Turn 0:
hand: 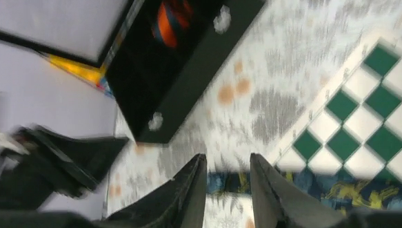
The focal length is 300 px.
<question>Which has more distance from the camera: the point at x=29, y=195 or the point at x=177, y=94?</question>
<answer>The point at x=177, y=94</answer>
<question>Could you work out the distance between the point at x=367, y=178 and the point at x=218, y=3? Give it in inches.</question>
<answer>14.5 inches</answer>
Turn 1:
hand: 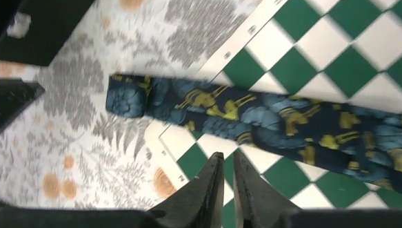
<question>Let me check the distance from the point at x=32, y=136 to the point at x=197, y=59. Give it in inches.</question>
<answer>12.3 inches</answer>
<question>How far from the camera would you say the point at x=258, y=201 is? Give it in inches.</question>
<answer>3.3 inches</answer>
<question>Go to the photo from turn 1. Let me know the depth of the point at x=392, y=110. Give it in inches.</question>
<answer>9.5 inches</answer>
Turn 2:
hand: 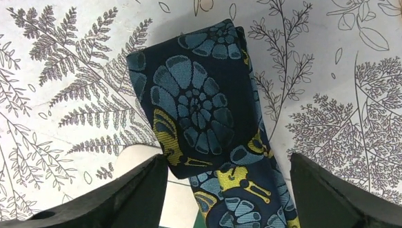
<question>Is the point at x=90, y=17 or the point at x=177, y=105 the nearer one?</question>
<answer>The point at x=177, y=105</answer>
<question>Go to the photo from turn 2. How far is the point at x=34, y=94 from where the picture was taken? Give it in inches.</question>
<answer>7.0 inches</answer>
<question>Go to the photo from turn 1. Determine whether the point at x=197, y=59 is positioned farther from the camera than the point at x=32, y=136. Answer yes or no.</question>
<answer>No</answer>
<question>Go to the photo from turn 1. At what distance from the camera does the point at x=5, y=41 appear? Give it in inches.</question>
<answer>15.5 inches</answer>
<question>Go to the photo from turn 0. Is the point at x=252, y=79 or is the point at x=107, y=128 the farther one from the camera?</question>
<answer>The point at x=107, y=128</answer>
